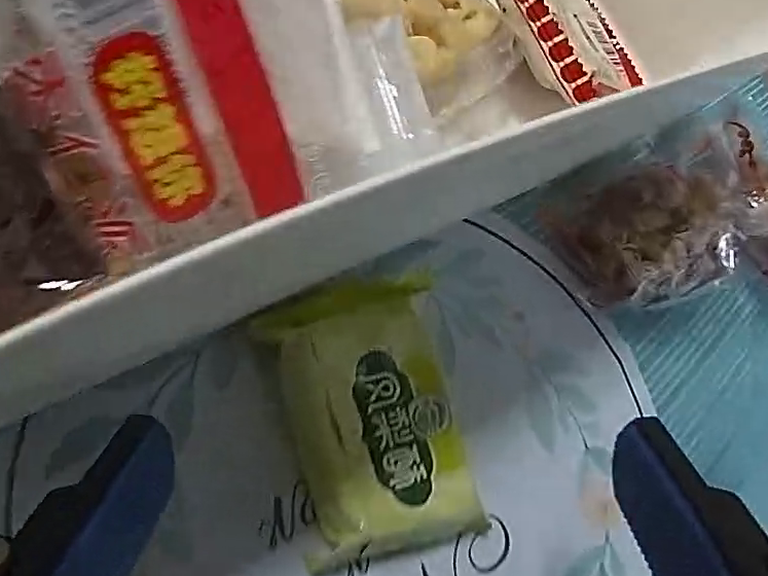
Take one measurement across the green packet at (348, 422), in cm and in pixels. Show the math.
Physical size ≈ 3.7 cm
Edges: (294, 436), (447, 399)
Size in the image = √((447 − 294)² + (436 − 399)²) = 157 px
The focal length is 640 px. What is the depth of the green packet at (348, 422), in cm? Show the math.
Depth = focal length × physical size ÷ size in the image = 640 × 3.7 ÷ 157 = 15.1 cm
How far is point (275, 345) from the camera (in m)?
0.146
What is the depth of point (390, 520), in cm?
13.8
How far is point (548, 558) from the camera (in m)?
0.162
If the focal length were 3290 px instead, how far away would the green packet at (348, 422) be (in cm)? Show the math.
Depth = focal length × physical size ÷ size in the image = 3290 × 3.7 ÷ 157 = 77.5 cm
